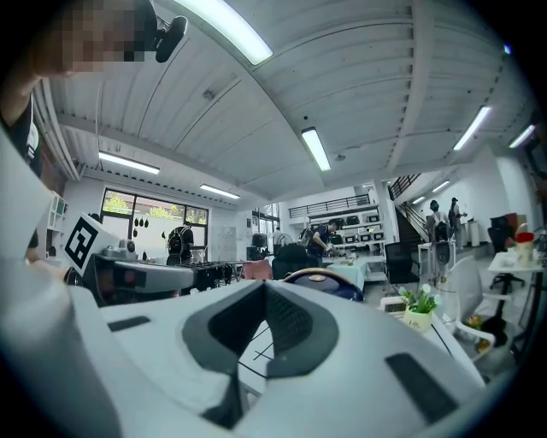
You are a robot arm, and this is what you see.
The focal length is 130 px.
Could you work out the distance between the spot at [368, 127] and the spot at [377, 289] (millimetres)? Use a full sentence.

Measured point to point, the spot at [368, 127] and the spot at [377, 289] are 2985 mm apart.

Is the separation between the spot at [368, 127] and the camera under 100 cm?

Nope

